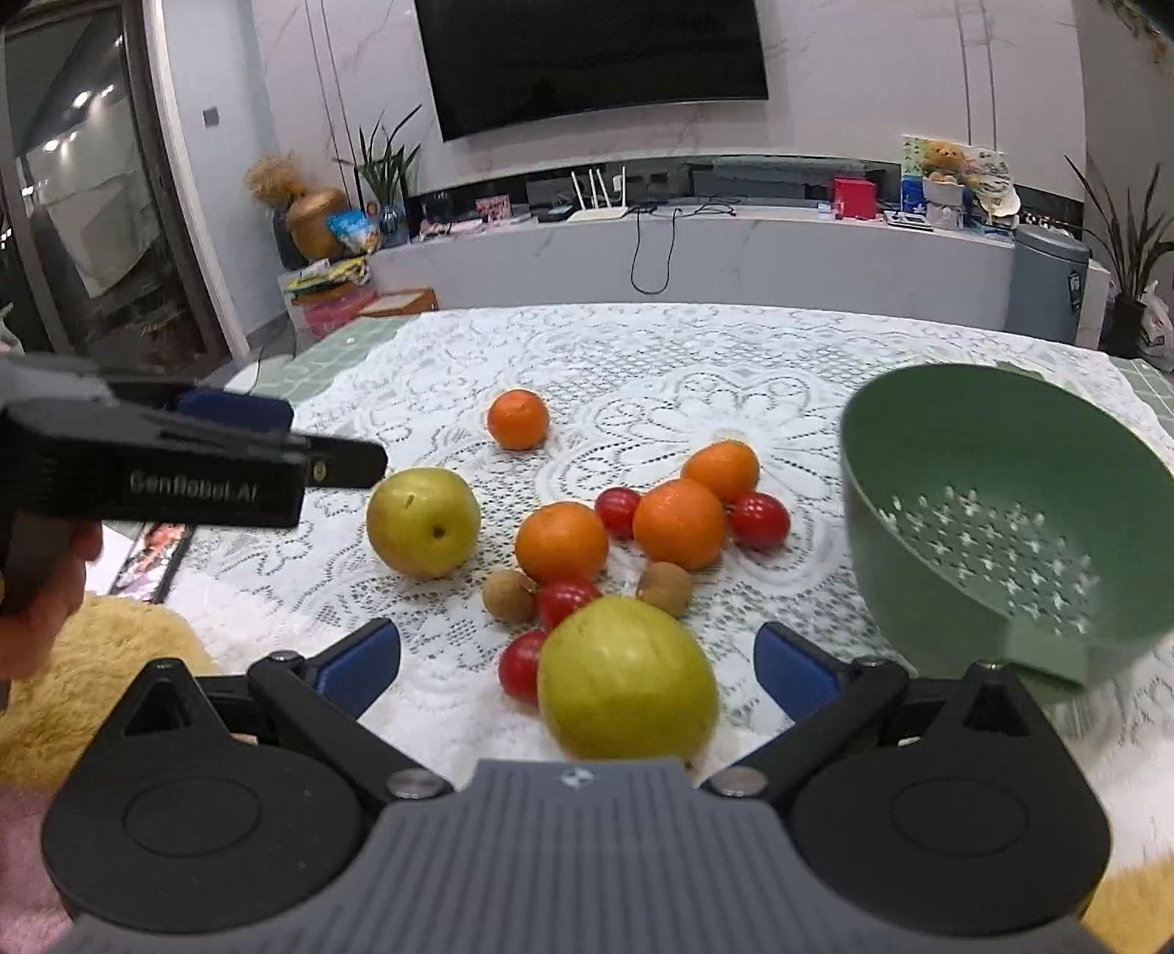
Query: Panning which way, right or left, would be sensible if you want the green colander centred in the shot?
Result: right
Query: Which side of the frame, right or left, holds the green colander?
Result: right
